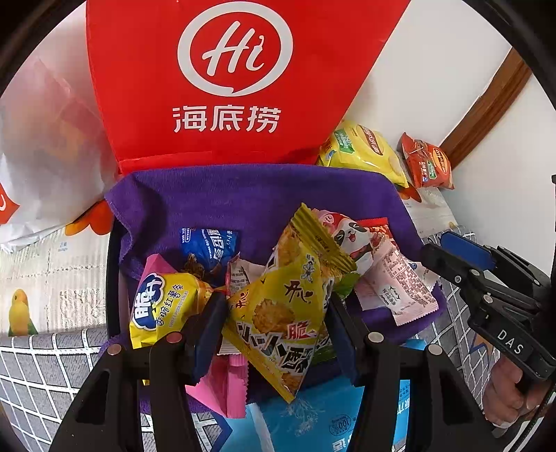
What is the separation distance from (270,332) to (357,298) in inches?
5.21

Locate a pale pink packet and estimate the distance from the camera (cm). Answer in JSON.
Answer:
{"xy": [395, 289], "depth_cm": 15.8}

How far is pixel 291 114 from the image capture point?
170 mm

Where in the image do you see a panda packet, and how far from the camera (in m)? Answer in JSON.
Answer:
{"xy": [350, 238], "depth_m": 0.165}

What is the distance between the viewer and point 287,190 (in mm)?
239

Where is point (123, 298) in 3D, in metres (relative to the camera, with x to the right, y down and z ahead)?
(-0.122, 0.047, 0.139)

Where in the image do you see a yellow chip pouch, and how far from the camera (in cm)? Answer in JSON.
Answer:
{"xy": [163, 306], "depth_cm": 10.3}

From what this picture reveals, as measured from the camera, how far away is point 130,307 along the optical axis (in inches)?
5.66

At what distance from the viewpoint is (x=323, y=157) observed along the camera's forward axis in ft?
0.835

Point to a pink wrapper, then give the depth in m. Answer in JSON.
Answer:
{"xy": [226, 385], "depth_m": 0.108}

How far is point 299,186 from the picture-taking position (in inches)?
9.51

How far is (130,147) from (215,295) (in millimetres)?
163

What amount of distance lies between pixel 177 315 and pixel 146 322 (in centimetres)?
2.1

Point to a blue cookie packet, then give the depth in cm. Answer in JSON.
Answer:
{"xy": [209, 248], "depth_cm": 17.3}

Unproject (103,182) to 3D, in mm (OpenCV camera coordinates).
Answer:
(-189, -65, 176)

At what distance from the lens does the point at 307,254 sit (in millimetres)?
90

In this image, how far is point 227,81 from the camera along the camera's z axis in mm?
128

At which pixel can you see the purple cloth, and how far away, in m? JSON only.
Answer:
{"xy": [243, 195], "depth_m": 0.224}

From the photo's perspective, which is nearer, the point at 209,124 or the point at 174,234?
the point at 209,124

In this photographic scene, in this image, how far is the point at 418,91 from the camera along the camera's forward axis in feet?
0.833

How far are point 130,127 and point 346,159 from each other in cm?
25.1

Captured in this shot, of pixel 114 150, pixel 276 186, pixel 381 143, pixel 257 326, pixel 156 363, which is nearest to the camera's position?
pixel 156 363

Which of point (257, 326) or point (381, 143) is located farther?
point (381, 143)
